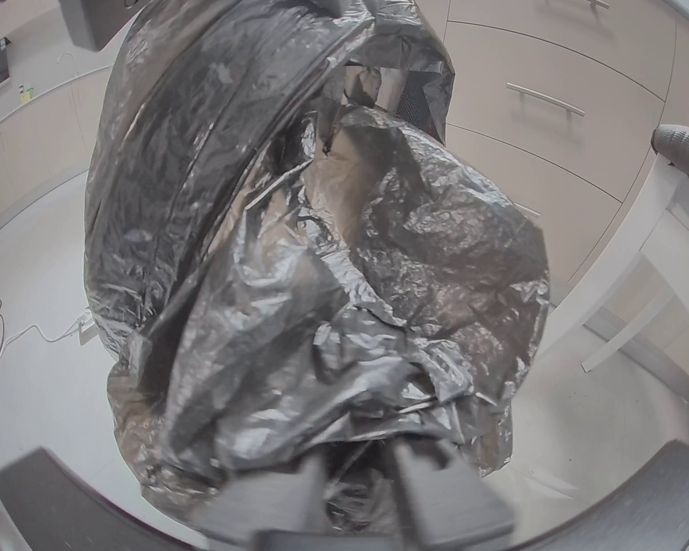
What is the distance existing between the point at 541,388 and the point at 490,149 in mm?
501

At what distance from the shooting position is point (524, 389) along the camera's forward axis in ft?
1.136

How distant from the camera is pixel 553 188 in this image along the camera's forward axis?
0.341 m

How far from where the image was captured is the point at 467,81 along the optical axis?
1.104ft

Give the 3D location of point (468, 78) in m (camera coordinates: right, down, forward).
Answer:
(0.247, -0.393, 0.333)

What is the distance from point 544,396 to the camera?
33.0 cm

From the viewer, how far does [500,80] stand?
11.67 inches

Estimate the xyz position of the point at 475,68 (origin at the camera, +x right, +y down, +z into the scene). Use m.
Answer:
(0.256, -0.405, 0.311)

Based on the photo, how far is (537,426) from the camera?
0.291m

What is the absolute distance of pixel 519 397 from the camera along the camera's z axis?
1.104 ft

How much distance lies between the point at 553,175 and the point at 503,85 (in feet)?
0.664

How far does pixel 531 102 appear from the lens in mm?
283

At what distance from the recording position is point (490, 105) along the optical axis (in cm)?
33.8

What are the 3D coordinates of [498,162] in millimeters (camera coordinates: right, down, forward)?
(323, -236, 394)
